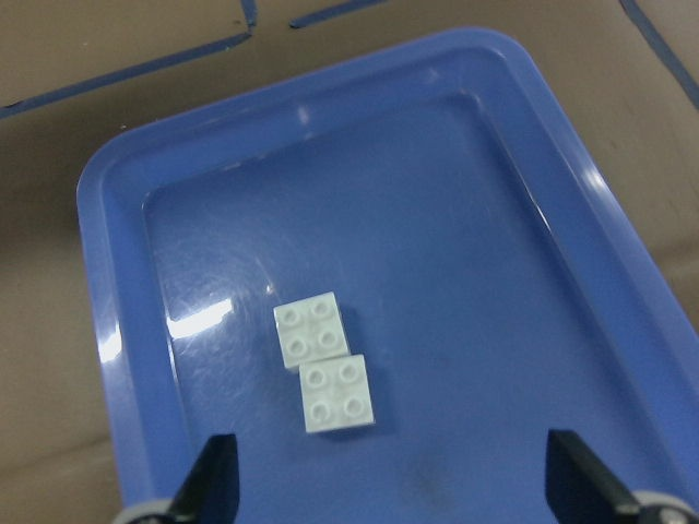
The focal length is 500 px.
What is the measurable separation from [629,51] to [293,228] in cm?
23.9

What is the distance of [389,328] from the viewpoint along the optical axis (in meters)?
0.266

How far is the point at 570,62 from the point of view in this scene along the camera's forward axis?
1.046ft

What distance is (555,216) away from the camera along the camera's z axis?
272mm

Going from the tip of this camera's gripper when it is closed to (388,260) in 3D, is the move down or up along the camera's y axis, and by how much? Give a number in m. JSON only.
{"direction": "up", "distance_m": 0.059}

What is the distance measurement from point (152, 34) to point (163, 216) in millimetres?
149

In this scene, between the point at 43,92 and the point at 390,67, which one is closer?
the point at 390,67

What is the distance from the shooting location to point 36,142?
332 millimetres

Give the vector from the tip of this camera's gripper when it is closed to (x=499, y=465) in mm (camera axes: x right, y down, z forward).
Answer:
(57, 37, 78)

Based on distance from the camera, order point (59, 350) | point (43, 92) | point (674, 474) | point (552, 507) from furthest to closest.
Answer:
1. point (43, 92)
2. point (59, 350)
3. point (674, 474)
4. point (552, 507)

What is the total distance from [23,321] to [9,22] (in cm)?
24.1

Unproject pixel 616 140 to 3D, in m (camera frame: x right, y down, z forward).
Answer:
(0.153, -0.069, 0.295)

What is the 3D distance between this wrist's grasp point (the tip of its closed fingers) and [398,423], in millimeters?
92

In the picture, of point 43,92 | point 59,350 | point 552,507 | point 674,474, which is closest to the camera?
point 552,507

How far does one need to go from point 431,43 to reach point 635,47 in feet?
0.443

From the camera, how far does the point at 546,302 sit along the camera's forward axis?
0.262 m

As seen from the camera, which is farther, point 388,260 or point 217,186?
point 217,186

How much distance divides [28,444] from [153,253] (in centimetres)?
11.8

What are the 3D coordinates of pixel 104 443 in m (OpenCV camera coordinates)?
(-0.130, 0.095, 0.259)

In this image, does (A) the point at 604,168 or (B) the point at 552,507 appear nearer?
(B) the point at 552,507

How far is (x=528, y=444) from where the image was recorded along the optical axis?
23.9 centimetres

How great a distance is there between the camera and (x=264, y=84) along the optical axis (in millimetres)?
334

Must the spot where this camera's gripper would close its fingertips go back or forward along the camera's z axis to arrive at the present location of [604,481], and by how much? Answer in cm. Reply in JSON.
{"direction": "back", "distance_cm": 4.4}

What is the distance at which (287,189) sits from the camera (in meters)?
0.301

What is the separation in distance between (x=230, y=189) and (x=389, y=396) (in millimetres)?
153

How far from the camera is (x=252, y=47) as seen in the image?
1.136ft

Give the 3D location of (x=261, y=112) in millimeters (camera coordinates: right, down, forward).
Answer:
(-55, -84, 292)
